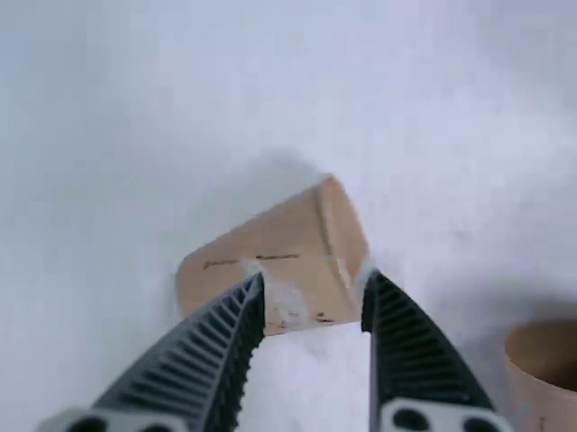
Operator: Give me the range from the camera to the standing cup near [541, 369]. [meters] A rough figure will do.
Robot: 0.21 m.
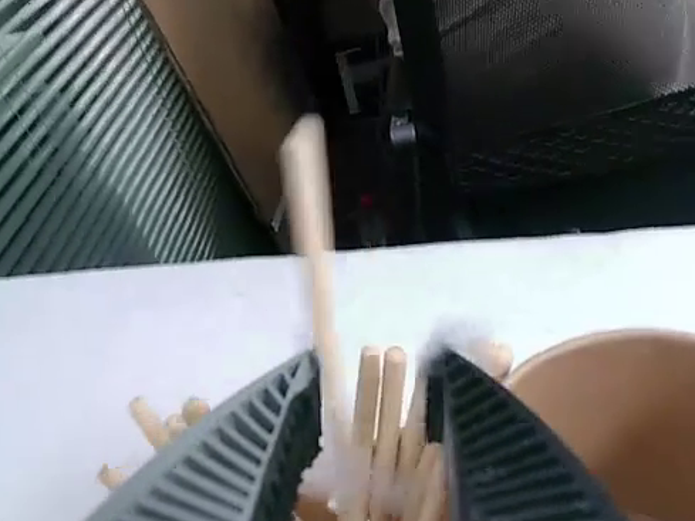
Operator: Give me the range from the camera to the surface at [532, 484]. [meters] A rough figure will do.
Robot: 0.09 m.
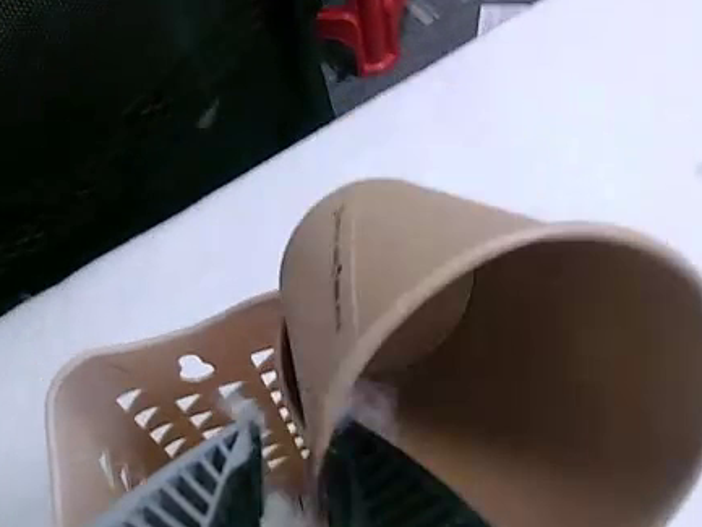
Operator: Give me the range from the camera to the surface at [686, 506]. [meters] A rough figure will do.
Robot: 0.31 m.
